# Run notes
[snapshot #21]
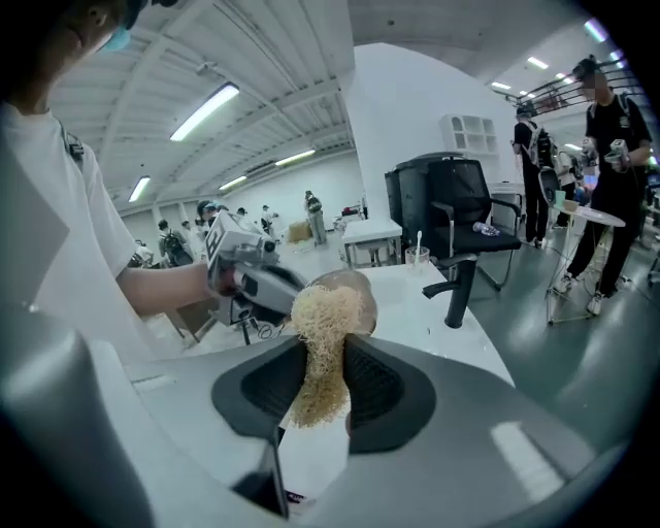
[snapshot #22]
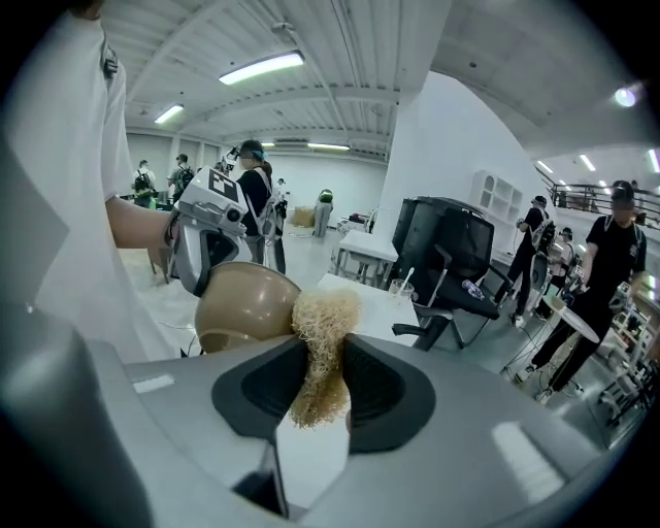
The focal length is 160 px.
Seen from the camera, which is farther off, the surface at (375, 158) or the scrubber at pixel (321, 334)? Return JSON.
{"result": "surface at (375, 158)"}
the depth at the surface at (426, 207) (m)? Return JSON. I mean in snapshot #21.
{"result_m": 1.17}
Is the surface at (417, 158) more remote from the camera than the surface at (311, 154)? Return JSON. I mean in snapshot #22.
{"result": false}
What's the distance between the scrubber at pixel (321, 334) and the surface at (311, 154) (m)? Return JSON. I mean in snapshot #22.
{"result_m": 5.59}
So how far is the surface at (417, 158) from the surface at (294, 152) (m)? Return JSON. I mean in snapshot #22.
{"result_m": 4.35}
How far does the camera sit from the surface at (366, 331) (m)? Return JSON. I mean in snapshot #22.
{"result_m": 0.46}
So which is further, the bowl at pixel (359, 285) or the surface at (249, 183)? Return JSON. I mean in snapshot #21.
{"result": "surface at (249, 183)"}
